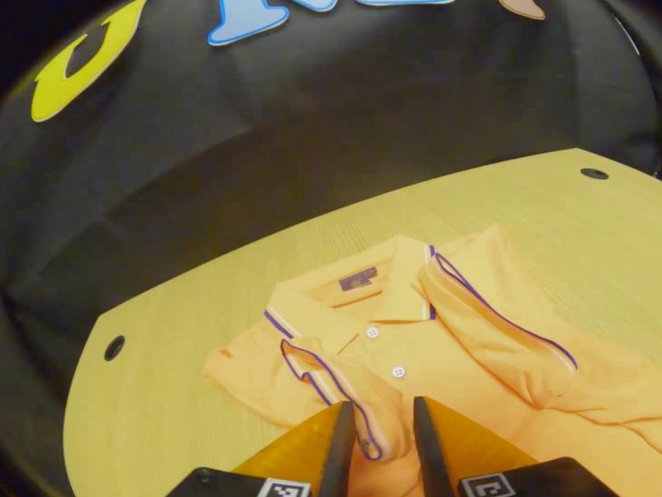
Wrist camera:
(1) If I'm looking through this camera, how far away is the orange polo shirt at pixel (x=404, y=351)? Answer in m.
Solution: 0.207
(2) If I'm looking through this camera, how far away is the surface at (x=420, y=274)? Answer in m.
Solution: 0.254
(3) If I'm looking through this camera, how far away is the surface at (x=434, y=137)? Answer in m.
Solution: 0.445
